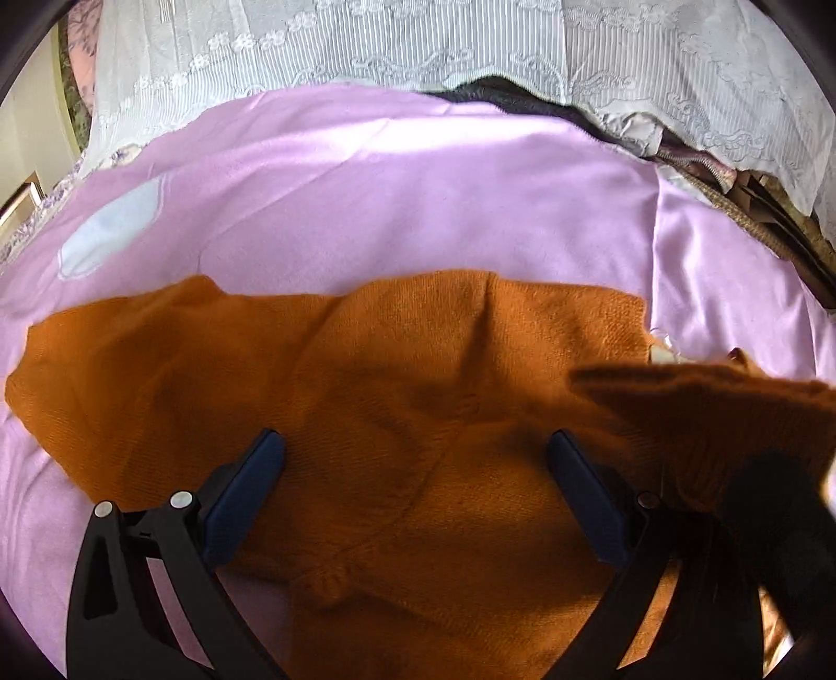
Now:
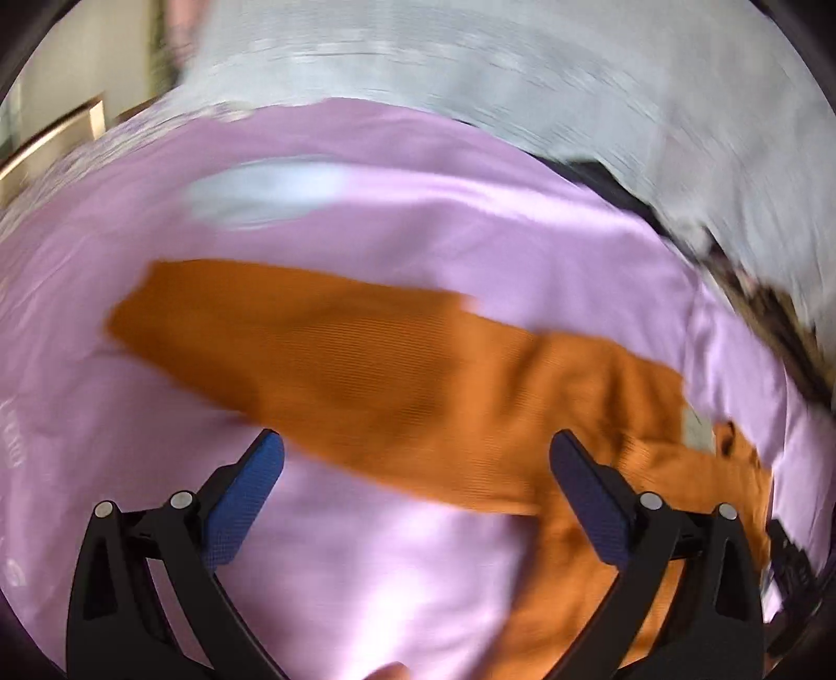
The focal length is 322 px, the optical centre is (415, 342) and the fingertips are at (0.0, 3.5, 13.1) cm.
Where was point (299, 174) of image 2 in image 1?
[135, 198]
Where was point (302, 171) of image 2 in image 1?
[138, 192]
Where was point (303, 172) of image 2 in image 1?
[138, 194]
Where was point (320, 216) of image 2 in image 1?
[142, 235]
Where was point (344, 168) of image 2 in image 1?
[172, 174]
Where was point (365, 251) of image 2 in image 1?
[164, 256]
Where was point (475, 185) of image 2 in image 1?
[314, 136]
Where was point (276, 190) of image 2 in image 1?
[115, 222]
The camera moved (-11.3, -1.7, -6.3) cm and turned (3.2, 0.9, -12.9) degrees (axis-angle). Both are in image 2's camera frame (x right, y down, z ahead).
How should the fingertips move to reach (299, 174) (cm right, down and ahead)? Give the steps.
In image 1: (135, 198)
Lens distortion: too large to triangulate
Depth ~ 24.1 cm
Right of the camera ~ -10.2 cm
Down from the camera ~ -14.7 cm
Offset = (right, down, depth) - fingertips = (-10.2, -14.7, 24.1) - (0.0, 3.5, 13.1) = (-10.2, -18.2, 11.0) cm
Between the fingers? no
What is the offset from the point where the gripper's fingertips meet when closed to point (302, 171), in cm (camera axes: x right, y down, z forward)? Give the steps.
In image 1: (138, 192)
Lens distortion: too large to triangulate
Depth ~ 24.3 cm
Right of the camera ~ -10.0 cm
Down from the camera ~ -15.1 cm
Offset = (right, down, depth) - fingertips = (-10.0, -15.1, 24.3) - (0.0, 3.5, 13.1) = (-10.0, -18.6, 11.2) cm
Between the fingers? no
